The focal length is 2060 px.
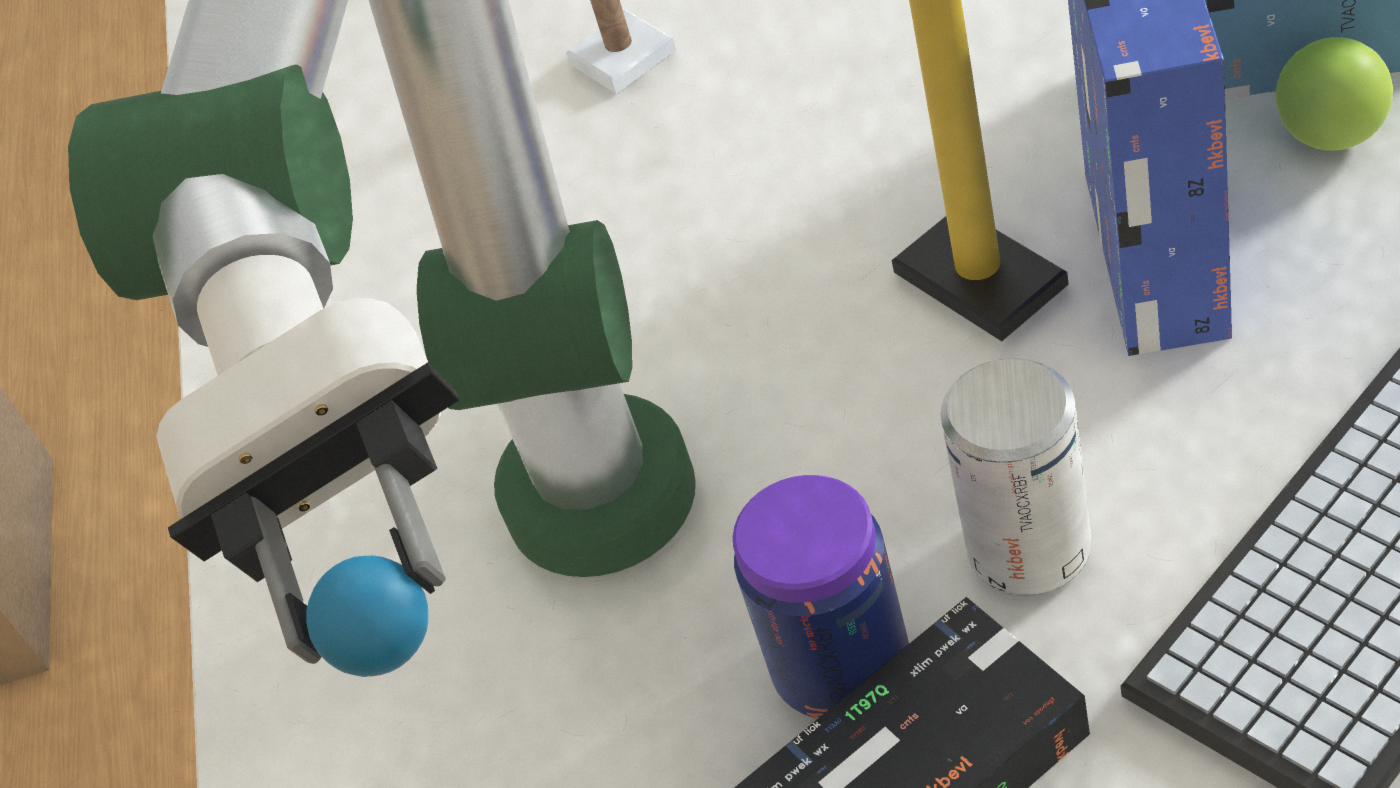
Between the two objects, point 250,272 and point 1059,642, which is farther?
point 1059,642

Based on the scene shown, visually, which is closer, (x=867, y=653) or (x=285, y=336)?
(x=285, y=336)

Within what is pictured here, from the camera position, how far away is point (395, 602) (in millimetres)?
714

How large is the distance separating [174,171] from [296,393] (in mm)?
134

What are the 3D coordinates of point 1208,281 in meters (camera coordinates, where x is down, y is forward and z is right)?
(-0.062, 1.131, 0.279)

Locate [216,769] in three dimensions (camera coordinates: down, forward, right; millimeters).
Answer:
(205, 1124, -263)

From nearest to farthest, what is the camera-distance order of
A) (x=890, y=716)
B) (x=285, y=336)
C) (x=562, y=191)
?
(x=285, y=336) → (x=890, y=716) → (x=562, y=191)

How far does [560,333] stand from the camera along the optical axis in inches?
40.45

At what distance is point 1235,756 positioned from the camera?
0.991 m

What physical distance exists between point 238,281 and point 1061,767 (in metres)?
0.474

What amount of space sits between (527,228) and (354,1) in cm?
60.7

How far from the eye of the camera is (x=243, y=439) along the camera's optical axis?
759 millimetres

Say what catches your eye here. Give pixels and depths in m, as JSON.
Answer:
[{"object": "can", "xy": [1018, 475], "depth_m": 1.004}]

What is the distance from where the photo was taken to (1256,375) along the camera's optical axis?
3.763 ft

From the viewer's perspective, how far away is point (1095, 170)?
118.1 centimetres

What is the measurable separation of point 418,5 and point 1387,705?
564 mm

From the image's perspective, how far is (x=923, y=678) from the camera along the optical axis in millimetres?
1021

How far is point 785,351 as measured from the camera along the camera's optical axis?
1233 mm
